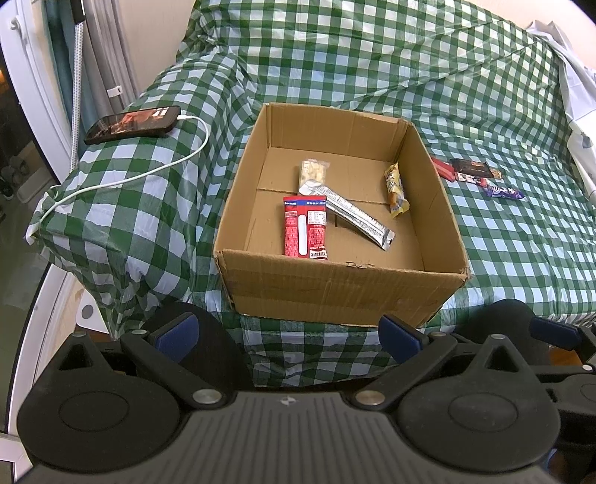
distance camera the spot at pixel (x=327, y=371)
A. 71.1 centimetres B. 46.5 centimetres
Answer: B
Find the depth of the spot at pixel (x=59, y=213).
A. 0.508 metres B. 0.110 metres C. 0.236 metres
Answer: C
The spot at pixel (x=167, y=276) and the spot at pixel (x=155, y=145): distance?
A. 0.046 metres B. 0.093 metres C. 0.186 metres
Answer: C
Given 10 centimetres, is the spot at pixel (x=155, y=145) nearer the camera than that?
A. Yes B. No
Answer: B
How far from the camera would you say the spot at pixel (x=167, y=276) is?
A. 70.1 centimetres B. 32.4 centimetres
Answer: B
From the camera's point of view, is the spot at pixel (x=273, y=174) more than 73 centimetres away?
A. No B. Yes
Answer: A
